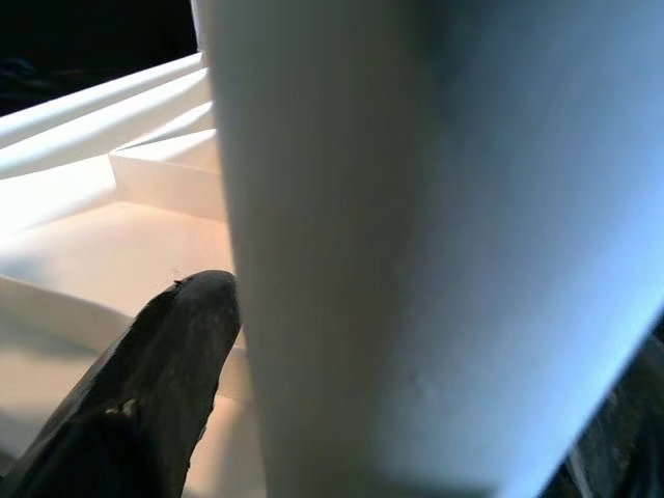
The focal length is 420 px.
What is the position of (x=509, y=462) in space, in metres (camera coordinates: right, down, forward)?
(0.026, 0.032, 0.061)

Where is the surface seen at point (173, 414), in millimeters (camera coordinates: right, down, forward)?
(-25, 27, 65)

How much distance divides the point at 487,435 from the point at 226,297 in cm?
5.4

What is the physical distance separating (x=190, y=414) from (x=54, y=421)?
2.0cm

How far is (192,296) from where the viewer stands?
0.255 ft

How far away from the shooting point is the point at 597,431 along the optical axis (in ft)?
0.204

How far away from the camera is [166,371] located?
0.206 ft

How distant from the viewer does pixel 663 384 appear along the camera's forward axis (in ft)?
0.199

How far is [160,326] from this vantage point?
68mm

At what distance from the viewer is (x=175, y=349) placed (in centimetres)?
6.6

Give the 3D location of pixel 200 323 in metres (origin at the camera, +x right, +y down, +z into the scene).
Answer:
(-0.024, 0.014, 0.075)

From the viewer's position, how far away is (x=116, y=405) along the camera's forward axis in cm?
5.7

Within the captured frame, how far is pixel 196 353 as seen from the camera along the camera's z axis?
2.84 inches

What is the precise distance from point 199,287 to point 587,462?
0.233ft

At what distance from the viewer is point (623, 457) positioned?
0.060 meters
